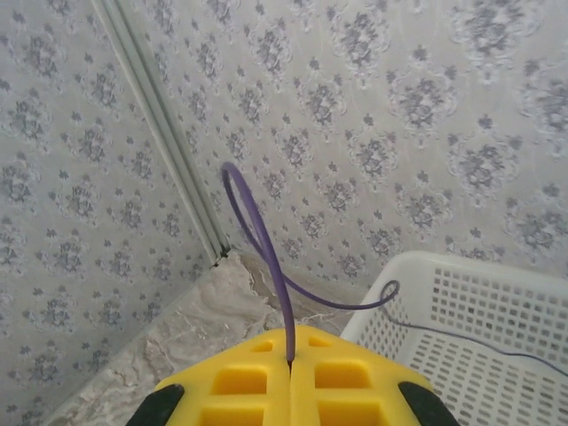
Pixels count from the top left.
<question>camera to the surface at 417,101 distance pls
[cm]</question>
<answer>Around 34 cm.</answer>
<question>Say how far the surface at 377,48 is from the surface at 417,101. [cm]</question>
<answer>~6 cm</answer>
<question>Say whether the surface at 377,48 is located less than 22 cm from the camera that shot this. (Y/N)</question>
<answer>N</answer>
